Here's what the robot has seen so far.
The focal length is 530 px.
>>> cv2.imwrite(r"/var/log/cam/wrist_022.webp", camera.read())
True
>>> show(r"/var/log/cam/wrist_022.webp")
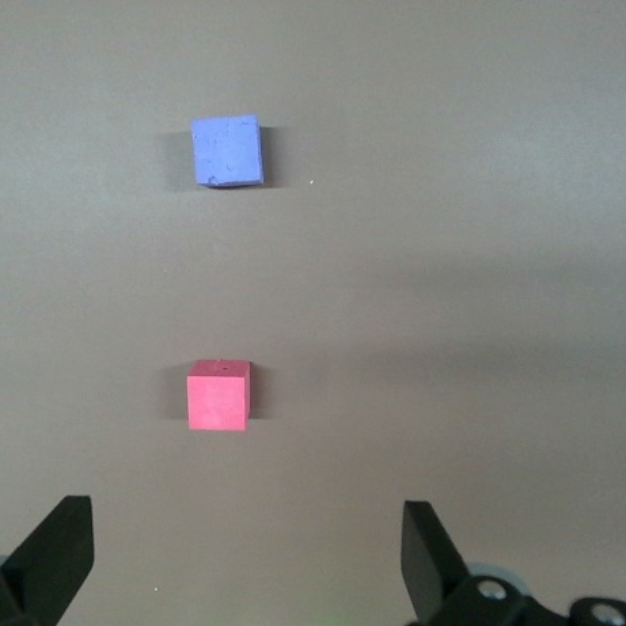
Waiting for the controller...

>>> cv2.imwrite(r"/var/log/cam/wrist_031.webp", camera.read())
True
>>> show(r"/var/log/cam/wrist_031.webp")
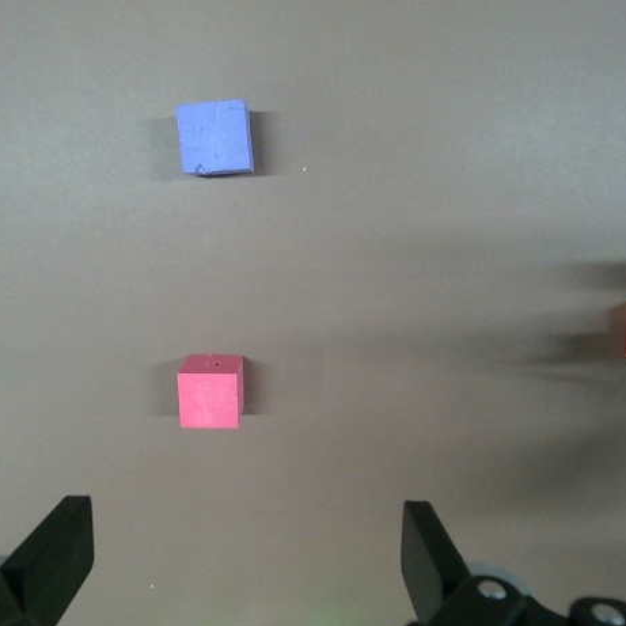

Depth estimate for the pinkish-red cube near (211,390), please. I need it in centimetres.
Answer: Approximately 52.6 cm
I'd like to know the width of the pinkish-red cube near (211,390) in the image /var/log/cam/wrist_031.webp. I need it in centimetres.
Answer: Approximately 6.7 cm
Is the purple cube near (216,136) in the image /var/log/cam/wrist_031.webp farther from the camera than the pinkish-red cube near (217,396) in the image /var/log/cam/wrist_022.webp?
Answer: No
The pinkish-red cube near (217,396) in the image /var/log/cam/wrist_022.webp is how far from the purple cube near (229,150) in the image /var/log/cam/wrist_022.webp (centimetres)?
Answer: Approximately 24.2 cm
